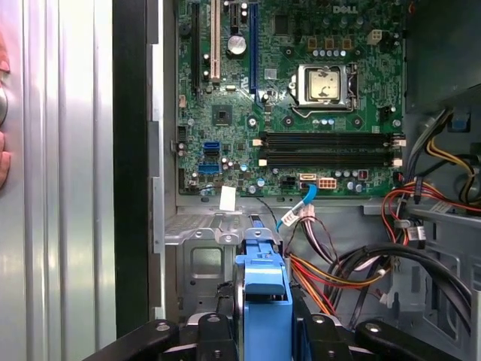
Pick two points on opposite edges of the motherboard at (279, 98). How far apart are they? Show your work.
True size ~ 24.7 cm
Edges: (178, 98), (403, 98)
Size in the image = 403 - 178 = 225 px
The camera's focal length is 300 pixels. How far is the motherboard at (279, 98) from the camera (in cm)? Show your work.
Depth = focal length * true size / size in the image = 300 * 24.7 / 225 = 32.9 cm
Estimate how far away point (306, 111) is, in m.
0.324
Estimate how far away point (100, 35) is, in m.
0.336
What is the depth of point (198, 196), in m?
0.329
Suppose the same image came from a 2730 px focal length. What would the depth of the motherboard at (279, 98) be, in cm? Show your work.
Depth = focal length * true size / size in the image = 2730 * 24.7 / 225 = 299.7 cm
